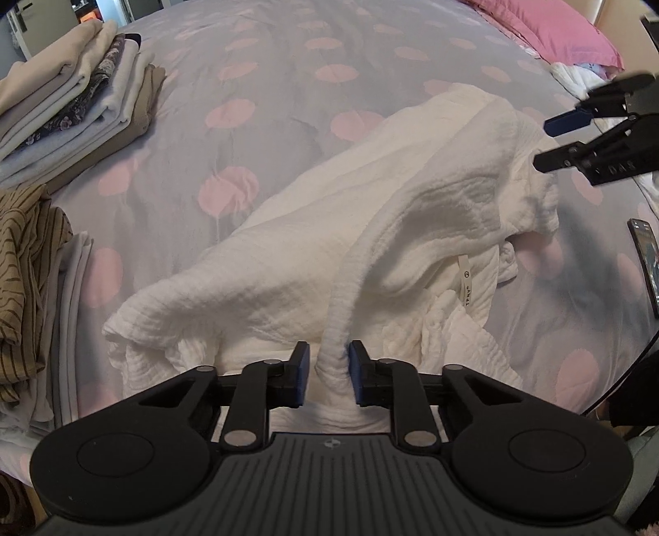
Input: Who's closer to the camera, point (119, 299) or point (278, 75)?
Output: Point (119, 299).
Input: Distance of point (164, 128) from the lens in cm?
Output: 36.9 centimeters.
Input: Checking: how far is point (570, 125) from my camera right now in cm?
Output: 19.8 centimeters.
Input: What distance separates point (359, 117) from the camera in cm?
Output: 36.4 centimeters.
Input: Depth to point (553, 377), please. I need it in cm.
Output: 22.2 centimeters.
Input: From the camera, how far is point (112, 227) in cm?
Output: 29.4 centimeters.
